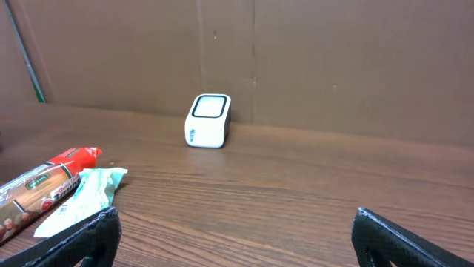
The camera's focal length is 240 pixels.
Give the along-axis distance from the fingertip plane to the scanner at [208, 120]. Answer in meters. 0.413 meters
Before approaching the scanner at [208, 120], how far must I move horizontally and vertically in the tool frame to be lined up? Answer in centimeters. left by 6.0 centimeters, down by 12.1 centimeters
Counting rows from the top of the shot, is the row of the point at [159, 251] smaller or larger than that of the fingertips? larger
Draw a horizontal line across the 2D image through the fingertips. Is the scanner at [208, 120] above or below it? above
